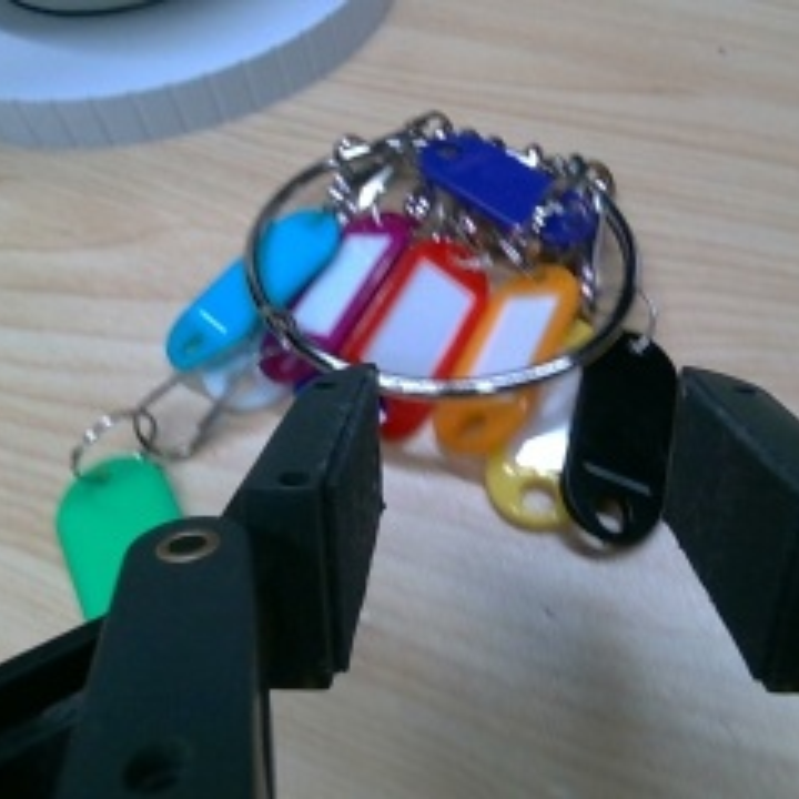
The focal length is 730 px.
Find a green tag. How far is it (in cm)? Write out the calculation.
Pixel: (111, 514)
Edge pixels: (69, 571), (154, 464)
Span in the image = sqrt((154 - 69)^2 + (571 - 464)^2) = 137 px
True span: about 2.4 cm
Distance from the camera = focal length * true span / span in the image = 730 * 2.4 / 137 = 12.8 cm
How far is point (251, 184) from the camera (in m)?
0.189
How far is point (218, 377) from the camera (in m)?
0.154
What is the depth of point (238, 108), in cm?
20.1
